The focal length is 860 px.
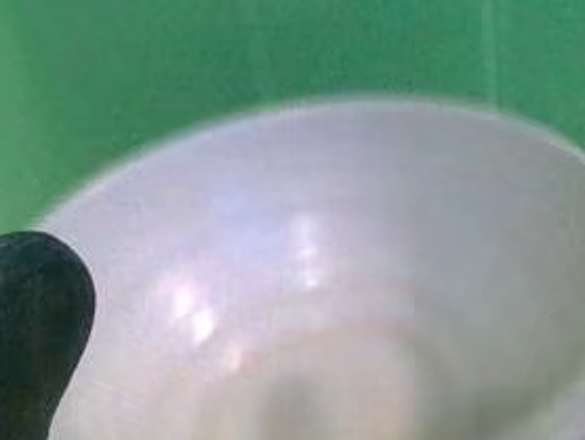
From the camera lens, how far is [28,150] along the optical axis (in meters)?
0.296

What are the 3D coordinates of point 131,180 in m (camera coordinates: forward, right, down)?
(0.244, -0.046, -0.011)

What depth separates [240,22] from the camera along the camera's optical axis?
0.902 ft

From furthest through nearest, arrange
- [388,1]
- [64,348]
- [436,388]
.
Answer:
[388,1], [436,388], [64,348]

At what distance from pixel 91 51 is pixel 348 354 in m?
0.128

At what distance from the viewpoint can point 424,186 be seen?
9.39 inches

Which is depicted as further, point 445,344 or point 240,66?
point 240,66

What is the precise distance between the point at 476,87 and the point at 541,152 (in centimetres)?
7.7

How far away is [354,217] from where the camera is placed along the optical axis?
0.249 meters

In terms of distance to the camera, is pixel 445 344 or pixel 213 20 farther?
pixel 213 20

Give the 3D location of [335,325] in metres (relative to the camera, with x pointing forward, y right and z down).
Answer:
(0.252, 0.013, 0.031)

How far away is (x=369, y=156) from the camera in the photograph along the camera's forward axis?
0.245 meters

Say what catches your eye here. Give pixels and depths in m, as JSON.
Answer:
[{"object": "bowl", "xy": [333, 318], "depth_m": 0.252}]

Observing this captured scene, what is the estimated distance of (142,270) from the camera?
24.5 cm

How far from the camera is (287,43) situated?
27.9cm

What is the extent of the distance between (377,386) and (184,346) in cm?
5.6

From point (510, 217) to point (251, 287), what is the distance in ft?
0.255

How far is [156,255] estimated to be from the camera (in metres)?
0.247
